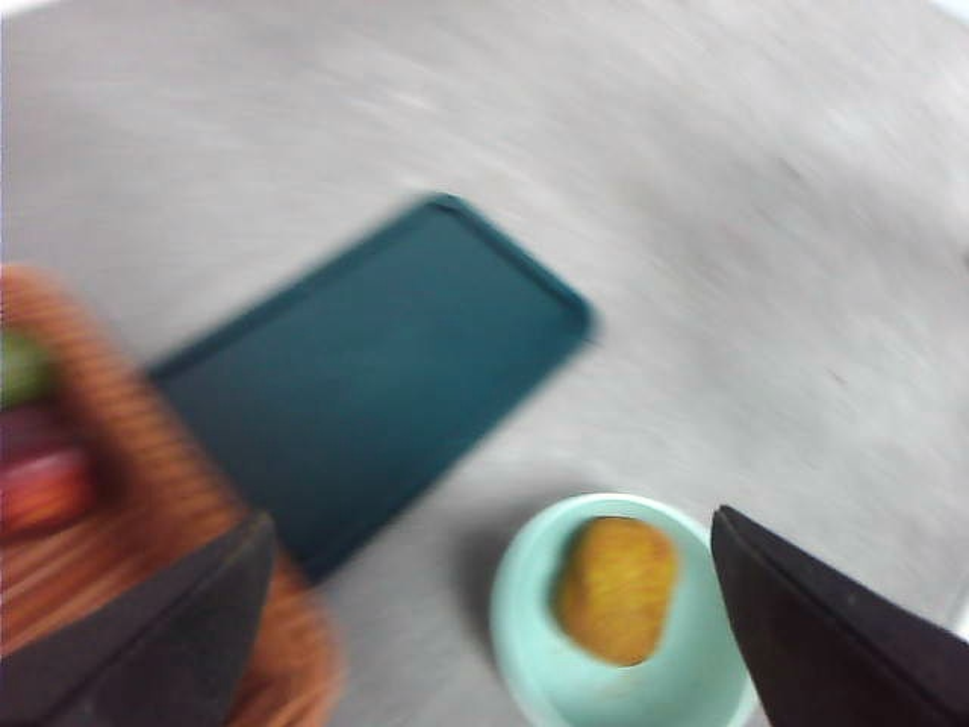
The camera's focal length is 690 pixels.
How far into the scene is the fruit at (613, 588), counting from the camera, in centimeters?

32.9 cm

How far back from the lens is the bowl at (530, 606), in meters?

0.364 m

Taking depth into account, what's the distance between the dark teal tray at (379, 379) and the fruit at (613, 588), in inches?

7.3 in

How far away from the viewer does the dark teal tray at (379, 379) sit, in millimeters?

419 mm

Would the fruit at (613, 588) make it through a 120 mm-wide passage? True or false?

True

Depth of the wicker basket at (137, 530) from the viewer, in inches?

13.8 in

